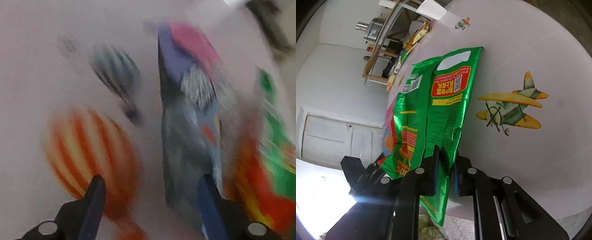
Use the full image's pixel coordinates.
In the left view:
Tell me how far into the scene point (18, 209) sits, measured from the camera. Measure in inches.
3.9
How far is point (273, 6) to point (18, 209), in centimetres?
161.2
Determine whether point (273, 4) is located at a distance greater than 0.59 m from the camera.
Yes.
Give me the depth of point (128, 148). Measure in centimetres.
15.5
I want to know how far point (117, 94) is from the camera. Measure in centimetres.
16.7
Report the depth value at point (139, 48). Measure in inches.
8.0
